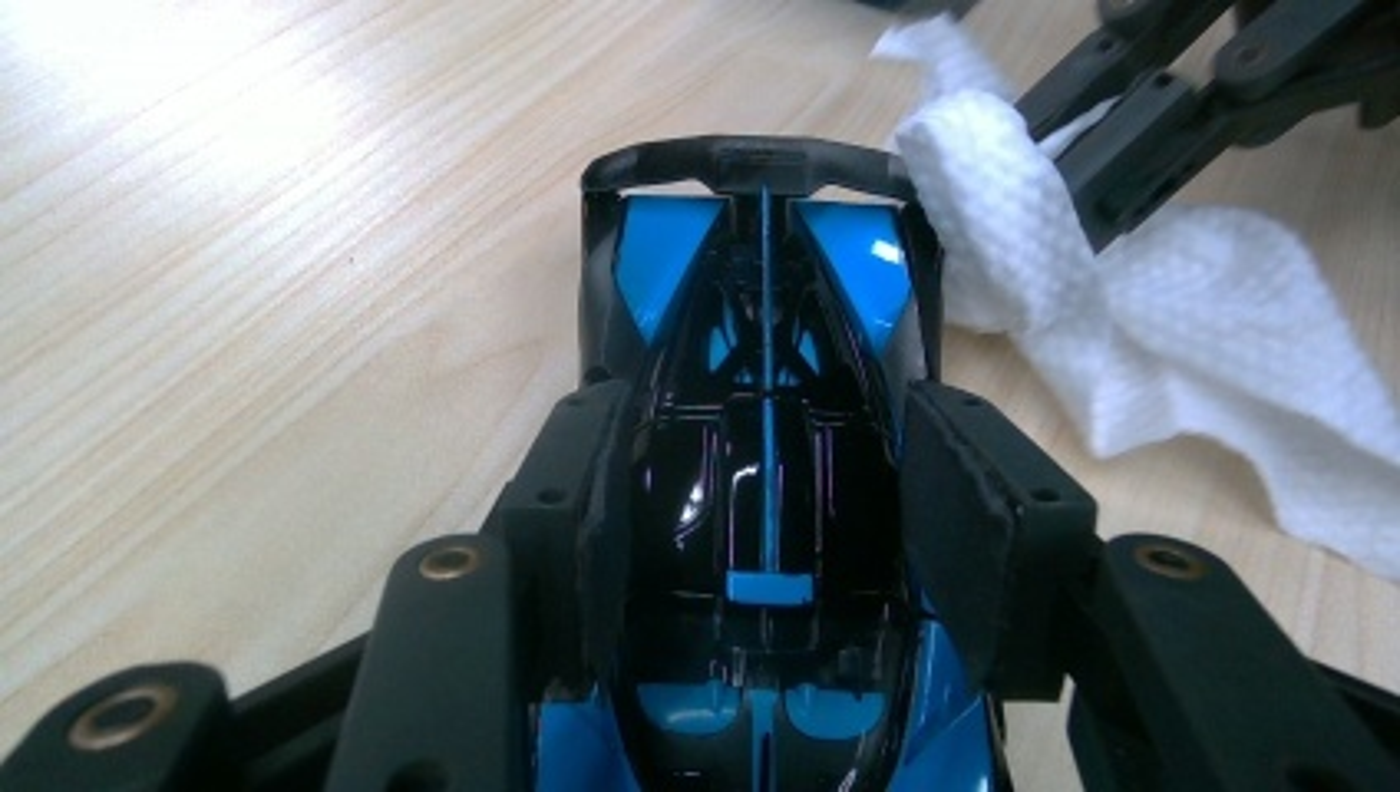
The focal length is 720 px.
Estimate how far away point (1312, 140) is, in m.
0.194
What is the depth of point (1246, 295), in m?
0.139
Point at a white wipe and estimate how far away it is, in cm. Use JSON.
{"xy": [1180, 331], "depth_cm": 13.9}
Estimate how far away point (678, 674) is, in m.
0.098
